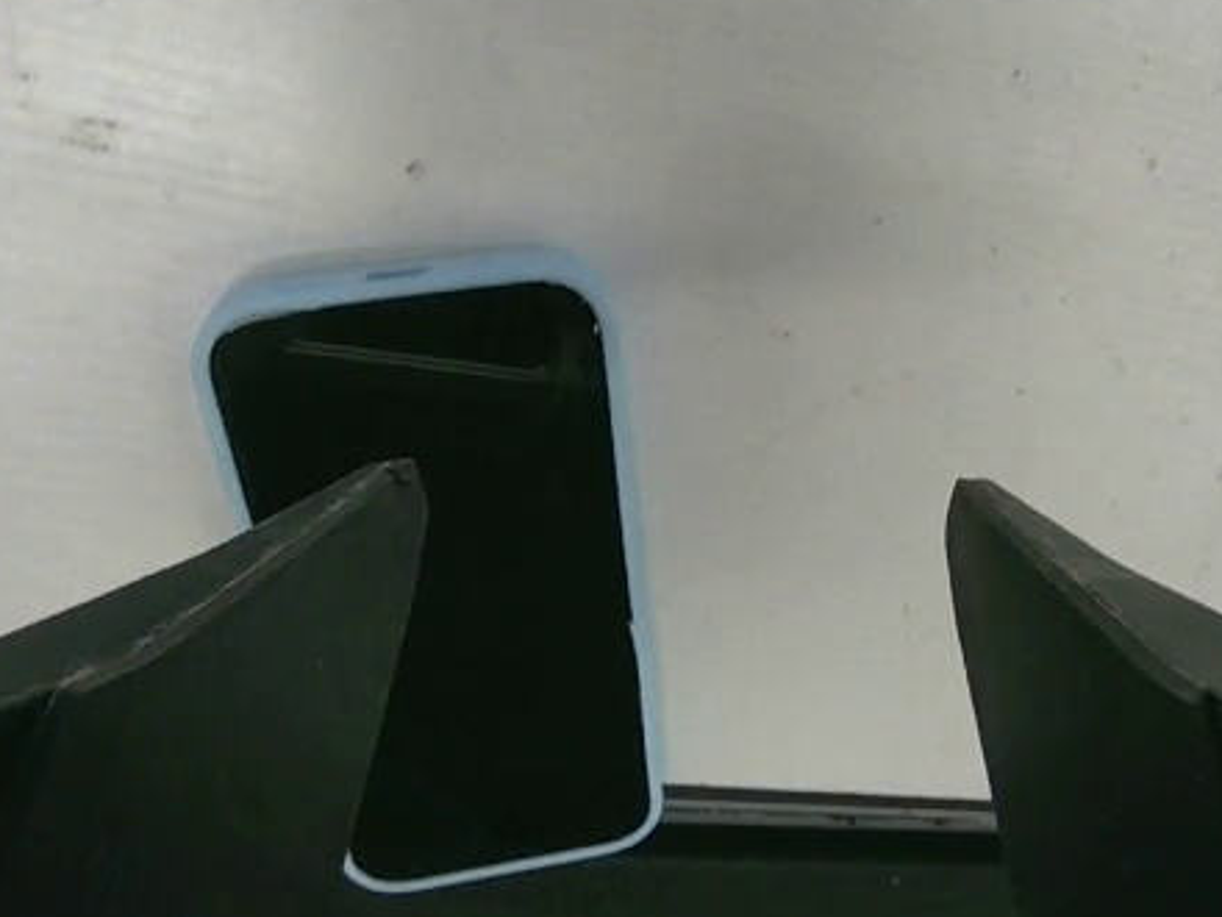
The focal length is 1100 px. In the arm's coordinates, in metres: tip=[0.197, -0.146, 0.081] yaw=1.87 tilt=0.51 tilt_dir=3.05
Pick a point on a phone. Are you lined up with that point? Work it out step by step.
Phone: at (473, 365)
Going straight down, the gripper lands at: (620, 310)
Offset right in the picture ≈ -0.030 m
Offset up in the picture ≈ -0.008 m
Picture right, in the arm's axes = (cos(yaw), sin(yaw)) = (cos(1.87), sin(1.87)) = (-0.295, 0.956)
Picture up, in the arm's axes = (-sin(yaw), cos(yaw)) = (-0.956, -0.295)
Move = offset right × picture right + offset up × picture up = -0.030 × (-0.295, 0.956) + (-0.008) × (-0.956, -0.295) = (0.016, -0.026) m
New position = tip + move = (0.197, -0.146) + (0.016, -0.026) = (0.213, -0.172) m
Distance to move = √(0.016² + (-0.026)²) = 0.031 m
Lined up (within 0.02 m)? 0.031 ≥ 0.02, so no
